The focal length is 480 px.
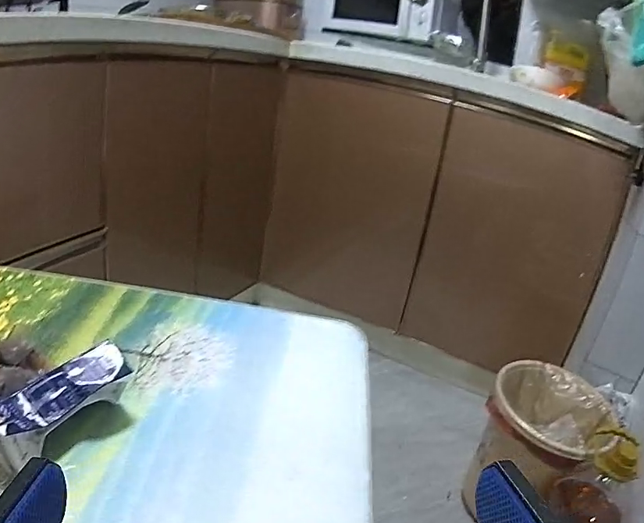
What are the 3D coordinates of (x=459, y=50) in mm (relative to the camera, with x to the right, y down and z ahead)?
(461, -703, 1444)

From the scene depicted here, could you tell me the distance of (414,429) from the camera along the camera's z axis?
3.582ft

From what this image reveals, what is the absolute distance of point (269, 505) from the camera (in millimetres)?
310

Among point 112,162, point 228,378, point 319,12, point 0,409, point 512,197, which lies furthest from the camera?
point 319,12

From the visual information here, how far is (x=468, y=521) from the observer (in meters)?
0.85

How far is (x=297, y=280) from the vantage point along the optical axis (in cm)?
141.5

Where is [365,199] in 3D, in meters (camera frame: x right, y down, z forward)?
(0.114, -0.162, 1.247)

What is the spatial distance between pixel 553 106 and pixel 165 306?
36.36 inches

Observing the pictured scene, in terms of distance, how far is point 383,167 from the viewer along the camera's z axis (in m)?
1.20

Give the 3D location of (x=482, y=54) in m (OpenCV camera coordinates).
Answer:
(0.506, -0.655, 1.356)

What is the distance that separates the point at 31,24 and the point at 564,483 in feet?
3.61

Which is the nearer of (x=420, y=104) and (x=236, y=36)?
(x=236, y=36)

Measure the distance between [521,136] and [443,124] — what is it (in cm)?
18.9

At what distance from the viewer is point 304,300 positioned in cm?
142.2

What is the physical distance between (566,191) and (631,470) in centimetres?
65.1

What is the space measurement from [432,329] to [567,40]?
1059 millimetres

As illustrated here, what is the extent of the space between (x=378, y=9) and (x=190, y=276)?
1172mm

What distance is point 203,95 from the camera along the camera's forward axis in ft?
3.19

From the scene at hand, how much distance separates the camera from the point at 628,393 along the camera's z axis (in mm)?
889

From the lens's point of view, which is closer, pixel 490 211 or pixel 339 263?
pixel 490 211

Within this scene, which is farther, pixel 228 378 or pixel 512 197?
pixel 512 197

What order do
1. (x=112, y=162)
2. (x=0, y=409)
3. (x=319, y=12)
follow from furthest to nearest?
(x=319, y=12)
(x=112, y=162)
(x=0, y=409)

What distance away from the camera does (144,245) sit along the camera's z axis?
3.123 feet
